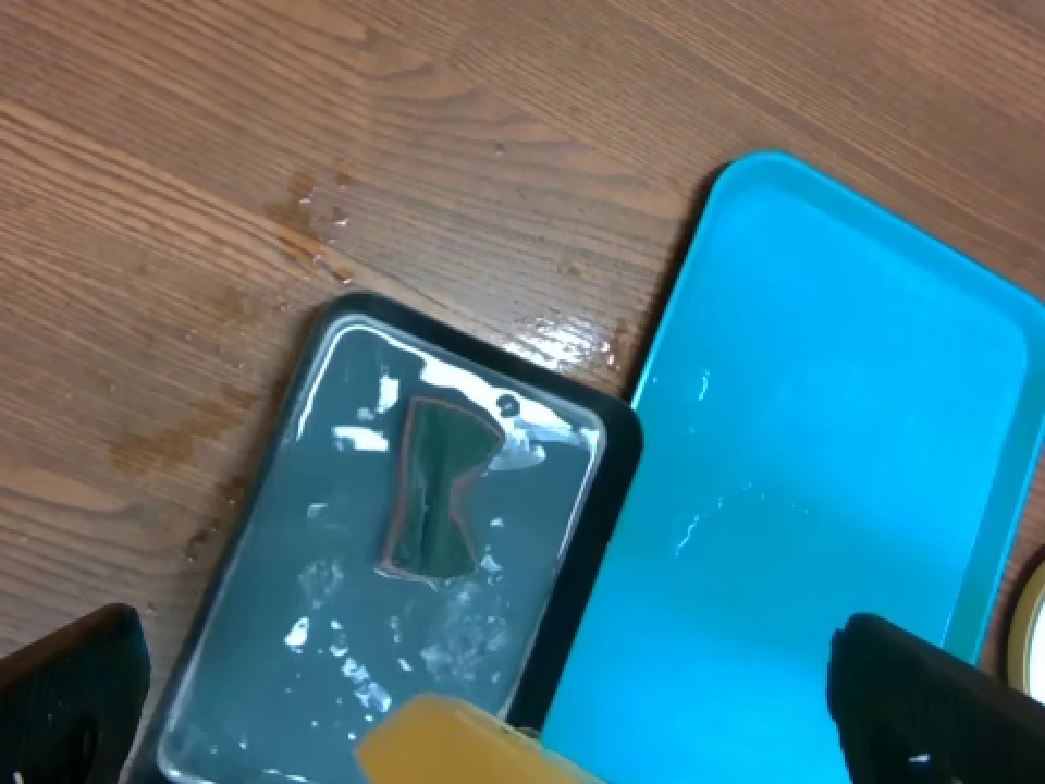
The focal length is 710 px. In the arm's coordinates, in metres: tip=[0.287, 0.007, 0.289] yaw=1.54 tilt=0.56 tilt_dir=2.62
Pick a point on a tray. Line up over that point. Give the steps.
Tray: at (379, 602)
Going straight down, the gripper lands at: (333, 471)
Gap right in the picture ≈ 0.025 m
Gap up in the picture ≈ -0.071 m
Picture right, in the arm's axes = (cos(yaw), sin(yaw)) = (cos(1.54), sin(1.54)) = (0.031, 1.000)
Picture up, in the arm's axes = (-sin(yaw), cos(yaw)) = (-1.000, 0.031)
Move = gap right × picture right + gap up × picture up = 0.025 × (0.031, 1.000) + (-0.071) × (-1.000, 0.031) = (0.072, 0.023) m
New position = tip + move = (0.287, 0.007) + (0.072, 0.023) = (0.359, 0.030) m
Distance to move = √(0.072² + 0.023²) = 0.076 m
Lined up already (within 0.02 m)? 0.076 ≥ 0.02, so no
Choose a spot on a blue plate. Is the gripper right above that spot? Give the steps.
Blue plate: at (852, 373)
Going straight down, the gripper lands at: (333, 471)
Gap right in the picture ≈ 0.335 m
Gap up in the picture ≈ 0.059 m
Picture right, in the arm's axes = (cos(yaw), sin(yaw)) = (cos(1.54), sin(1.54)) = (0.031, 1.000)
Picture up, in the arm's axes = (-sin(yaw), cos(yaw)) = (-1.000, 0.031)
Move = gap right × picture right + gap up × picture up = 0.335 × (0.031, 1.000) + 0.059 × (-1.000, 0.031) = (-0.049, 0.337) m
New position = tip + move = (0.287, 0.007) + (-0.049, 0.337) = (0.238, 0.344) m
Distance to move = √((-0.049)² + 0.337²) = 0.341 m
Lined up (within 0.02 m)? 0.341 ≥ 0.02, so no
